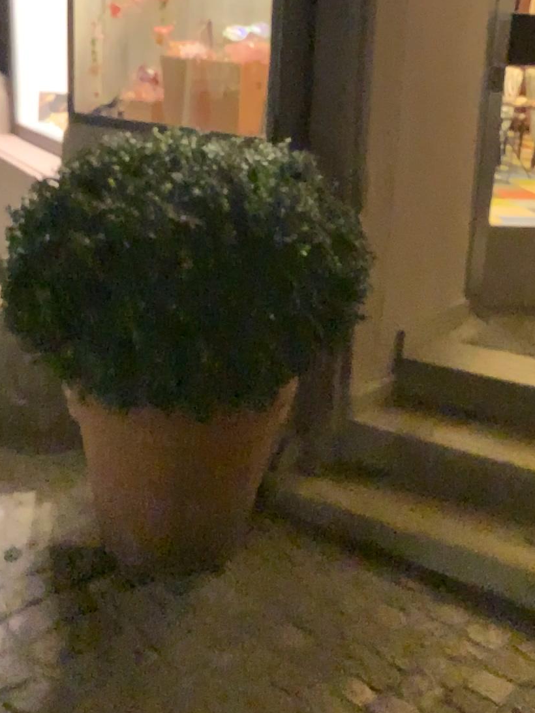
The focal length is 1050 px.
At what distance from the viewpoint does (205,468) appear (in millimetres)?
2406

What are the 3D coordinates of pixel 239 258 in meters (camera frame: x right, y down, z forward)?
(-0.06, -0.20, 2.11)

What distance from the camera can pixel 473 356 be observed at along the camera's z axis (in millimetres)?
3177

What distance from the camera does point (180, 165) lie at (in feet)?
7.45

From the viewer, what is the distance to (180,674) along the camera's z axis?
7.19 ft

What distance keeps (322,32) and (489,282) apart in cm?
146

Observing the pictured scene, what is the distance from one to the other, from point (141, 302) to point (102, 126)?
3.64 feet

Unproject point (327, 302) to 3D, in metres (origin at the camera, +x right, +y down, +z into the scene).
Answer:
(0.13, -0.12, 2.29)

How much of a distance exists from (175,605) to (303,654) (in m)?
0.34

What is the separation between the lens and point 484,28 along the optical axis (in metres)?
3.07

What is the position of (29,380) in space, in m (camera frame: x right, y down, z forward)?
(-0.66, 0.07, 2.97)

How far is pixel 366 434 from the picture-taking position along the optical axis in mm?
2980

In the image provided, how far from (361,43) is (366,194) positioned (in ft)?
1.31

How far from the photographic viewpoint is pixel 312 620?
7.84 feet

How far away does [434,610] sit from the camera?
8.07 ft

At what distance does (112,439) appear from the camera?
2.40 m
